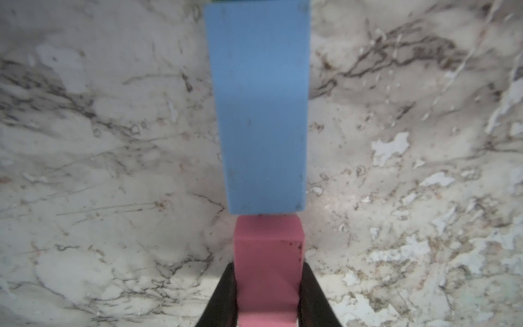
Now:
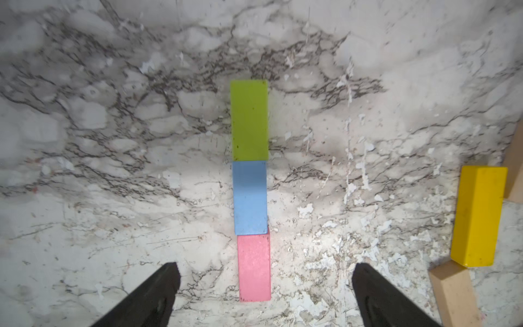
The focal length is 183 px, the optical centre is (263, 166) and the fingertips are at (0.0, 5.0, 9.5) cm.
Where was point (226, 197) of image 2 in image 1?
[204, 116]
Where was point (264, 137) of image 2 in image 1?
out of view
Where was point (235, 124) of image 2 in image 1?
out of view
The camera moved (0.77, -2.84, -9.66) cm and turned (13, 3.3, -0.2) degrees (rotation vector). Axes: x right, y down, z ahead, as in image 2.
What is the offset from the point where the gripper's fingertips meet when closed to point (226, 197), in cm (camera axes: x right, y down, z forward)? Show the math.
Same point in image 1: (204, 116)
Lens distortion: small, but non-square pixels can throw off triangulation
Depth by eye ≈ 16.8 cm
Right of the camera ≈ -3.5 cm
Down from the camera ≈ 2.6 cm
Offset = (right, down, depth) - fingertips = (-3.5, 2.6, 16.8) - (0.0, 5.0, 9.5) = (-3.5, -2.4, 7.3) cm
Between the fingers? no
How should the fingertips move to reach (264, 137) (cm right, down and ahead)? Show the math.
Same point in image 1: out of view, so can't triangulate
Depth by eye ≈ 14.8 cm
Right of the camera = (x - centre x) * depth / focal length = (264 - 263) * 14.8 / 183 = 0.1 cm
Down from the camera = (y - centre y) * depth / focal length = (137 - 166) * 14.8 / 183 = -2.3 cm
Offset = (right, down, depth) - fingertips = (0.1, -2.3, 14.8) - (0.0, 5.0, 9.5) = (0.1, -7.3, 5.3) cm
Between the fingers? no
